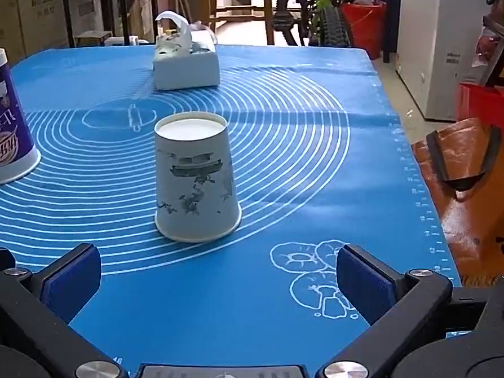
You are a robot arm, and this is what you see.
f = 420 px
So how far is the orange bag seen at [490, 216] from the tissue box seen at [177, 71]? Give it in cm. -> 53.9cm
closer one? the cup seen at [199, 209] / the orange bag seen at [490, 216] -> the cup
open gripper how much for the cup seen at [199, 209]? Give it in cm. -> 5.3cm
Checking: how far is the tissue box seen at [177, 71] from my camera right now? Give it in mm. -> 562mm
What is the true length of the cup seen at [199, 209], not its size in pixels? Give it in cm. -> 9.3cm
